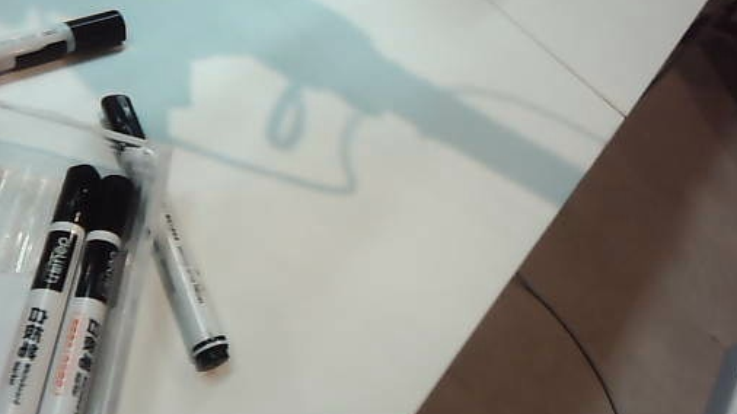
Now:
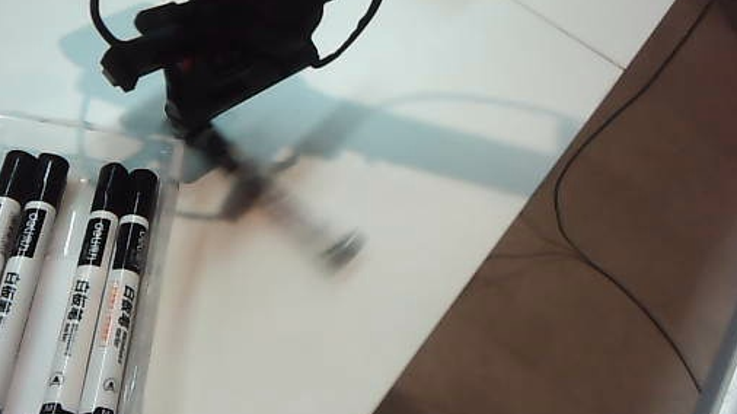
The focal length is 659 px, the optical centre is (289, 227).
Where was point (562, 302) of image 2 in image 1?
[500, 326]
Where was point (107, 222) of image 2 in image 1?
[73, 237]
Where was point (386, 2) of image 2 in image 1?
[392, 10]
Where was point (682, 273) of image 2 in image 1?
[613, 307]
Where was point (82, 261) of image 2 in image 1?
[38, 284]
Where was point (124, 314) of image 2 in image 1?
[86, 354]
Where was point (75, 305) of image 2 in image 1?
[27, 339]
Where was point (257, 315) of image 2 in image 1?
[239, 361]
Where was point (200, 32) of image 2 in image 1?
moved
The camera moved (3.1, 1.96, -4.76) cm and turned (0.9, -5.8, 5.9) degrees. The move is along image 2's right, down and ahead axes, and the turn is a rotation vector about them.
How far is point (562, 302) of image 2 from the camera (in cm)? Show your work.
Match in image 1: (500, 326)
Lens distortion: small
With the camera's turn undone = (500, 326) rotated by (-0.9, 5.8, -5.9) degrees = (587, 314)
Parallax in x = 587 - 562 = 25 px
Pixels from centre = 587 - 289 = 298 px
Depth = (focal length * move right - pixels from centre * move ahead) / parallax = (659 * 3.1 - 298 * (-4.76)) / 25 = (2042.9 - (-1418.48)) / 25 = 3461.38 / 25 = 138.5 cm
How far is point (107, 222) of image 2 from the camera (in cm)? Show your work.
Match in image 1: (73, 237)
Lens distortion: small
With the camera's turn undone = (73, 237) rotated by (-0.9, 5.8, -5.9) degrees = (147, 265)
Parallax in y = 265 - 222 = 43 px
Pixels from centre = 265 - 227 = 38 px
Depth = (focal length * move down - pixels from centre * move ahead) / parallax = (659 * 1.96 - 38 * (-4.76)) / 43 = (1291.64 - (-180.88)) / 43 = 1472.52 / 43 = 34.2 cm
